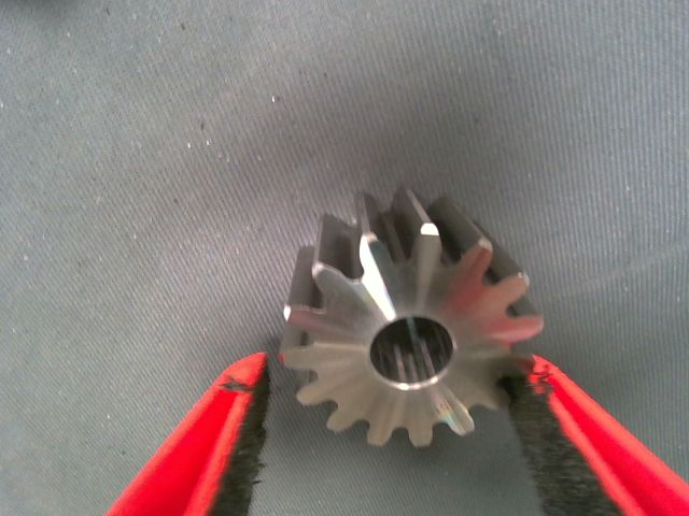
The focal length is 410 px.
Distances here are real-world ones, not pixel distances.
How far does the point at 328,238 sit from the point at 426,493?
0.328ft

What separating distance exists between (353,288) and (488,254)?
0.024 m

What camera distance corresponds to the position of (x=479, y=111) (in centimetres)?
8.8

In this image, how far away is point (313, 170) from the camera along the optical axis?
0.091 metres

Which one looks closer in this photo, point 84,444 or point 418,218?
point 418,218

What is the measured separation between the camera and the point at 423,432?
0.085 m

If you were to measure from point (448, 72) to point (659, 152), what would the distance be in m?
0.053

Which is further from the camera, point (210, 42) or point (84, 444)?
point (84, 444)

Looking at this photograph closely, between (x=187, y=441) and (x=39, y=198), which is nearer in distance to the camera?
(x=187, y=441)

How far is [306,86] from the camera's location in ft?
0.279

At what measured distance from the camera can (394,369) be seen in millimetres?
82

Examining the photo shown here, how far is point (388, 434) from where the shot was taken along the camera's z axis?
8.5 cm

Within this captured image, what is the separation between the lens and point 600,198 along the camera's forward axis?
0.097 metres

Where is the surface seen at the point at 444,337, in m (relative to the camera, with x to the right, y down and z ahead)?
(0.018, 0.016, 0.079)

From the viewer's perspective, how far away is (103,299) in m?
0.100

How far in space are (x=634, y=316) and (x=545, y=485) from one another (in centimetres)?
6.0

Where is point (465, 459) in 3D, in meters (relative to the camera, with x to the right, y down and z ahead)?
(0.036, 0.065, 0.128)

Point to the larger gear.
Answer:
(415,324)
